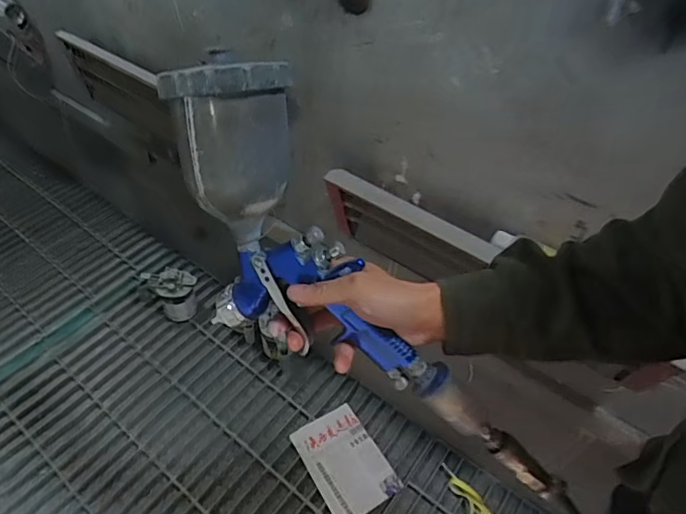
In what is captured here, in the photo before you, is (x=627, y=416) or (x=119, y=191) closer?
(x=627, y=416)

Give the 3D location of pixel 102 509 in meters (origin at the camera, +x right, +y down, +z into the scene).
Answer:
(-0.611, 0.644, 1.198)

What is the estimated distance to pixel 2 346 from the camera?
145.9 cm

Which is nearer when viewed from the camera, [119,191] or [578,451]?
[578,451]

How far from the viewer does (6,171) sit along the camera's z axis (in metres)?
2.030

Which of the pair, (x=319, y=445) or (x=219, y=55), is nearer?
(x=219, y=55)

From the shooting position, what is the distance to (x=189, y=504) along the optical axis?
1228 mm

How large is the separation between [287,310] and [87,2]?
1243 mm

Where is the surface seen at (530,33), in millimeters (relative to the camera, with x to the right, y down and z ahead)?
(253, -303, 686)

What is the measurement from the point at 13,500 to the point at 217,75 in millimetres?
1361

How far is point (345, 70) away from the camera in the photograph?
0.928m

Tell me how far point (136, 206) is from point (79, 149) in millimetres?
301

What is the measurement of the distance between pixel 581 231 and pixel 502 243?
11.8 cm

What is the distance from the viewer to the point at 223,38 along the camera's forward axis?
40.55 inches

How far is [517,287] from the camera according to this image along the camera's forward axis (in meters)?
0.405

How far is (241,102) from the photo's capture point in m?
0.352

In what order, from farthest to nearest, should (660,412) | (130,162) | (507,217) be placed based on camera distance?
(130,162), (660,412), (507,217)

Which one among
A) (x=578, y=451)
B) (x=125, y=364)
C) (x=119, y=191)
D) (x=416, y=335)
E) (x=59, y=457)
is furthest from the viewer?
(x=119, y=191)

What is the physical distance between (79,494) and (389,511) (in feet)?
2.636

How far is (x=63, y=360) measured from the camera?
145.7 centimetres

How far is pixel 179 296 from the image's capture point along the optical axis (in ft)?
4.874

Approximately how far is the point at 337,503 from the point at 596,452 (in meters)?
0.615

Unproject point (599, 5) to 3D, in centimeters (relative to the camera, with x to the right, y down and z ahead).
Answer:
(32.2, -31.8, 64.6)
